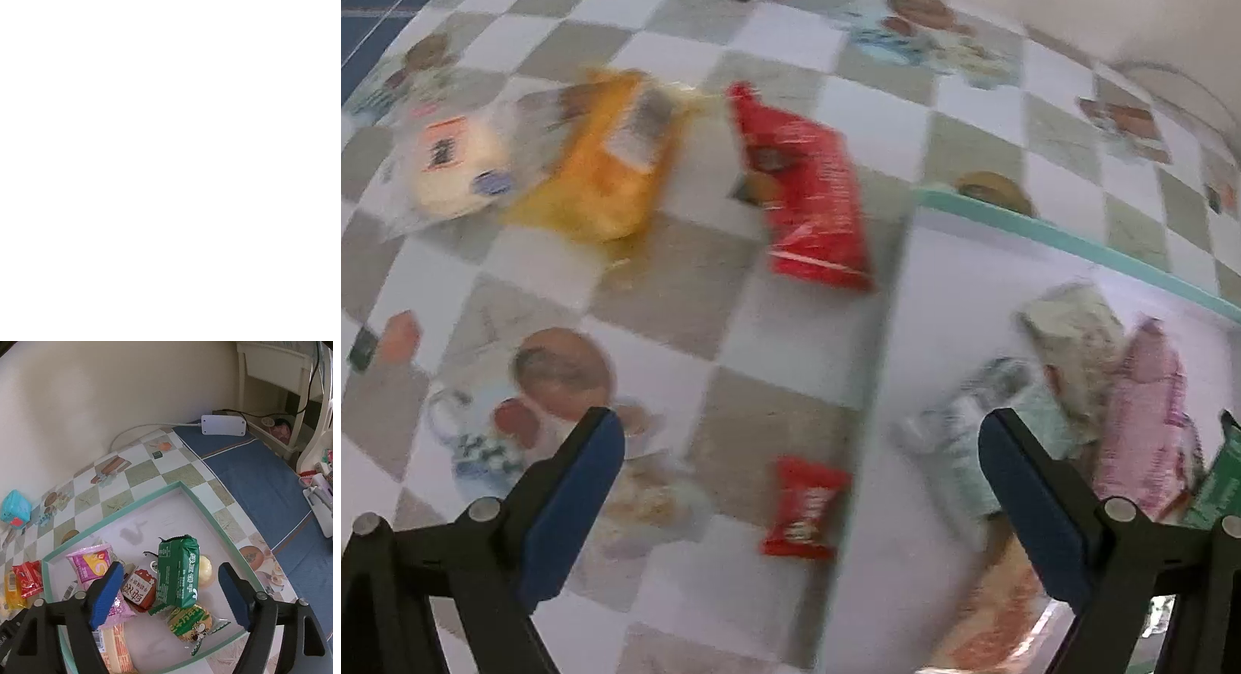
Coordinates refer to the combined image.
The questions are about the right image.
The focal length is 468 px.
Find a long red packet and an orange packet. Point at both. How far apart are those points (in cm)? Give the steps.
Long red packet: pixel (809, 196), depth ≈ 16.6 cm
Orange packet: pixel (610, 166), depth ≈ 18.1 cm
Gap in the image plane ≈ 8.4 cm
Depth gap = 18.1 − 16.6 = 1.5 cm
Straight-line distance = √(gap in the image plane² + depth gap²) = √(8.4² + 1.5²) = 8.5 cm
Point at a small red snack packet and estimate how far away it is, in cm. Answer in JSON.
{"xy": [804, 507], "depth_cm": 16.8}
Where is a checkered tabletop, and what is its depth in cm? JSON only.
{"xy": [687, 288], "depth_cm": 20.9}
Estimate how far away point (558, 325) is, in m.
0.195
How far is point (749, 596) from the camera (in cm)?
16.4
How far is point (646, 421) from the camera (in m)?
0.186
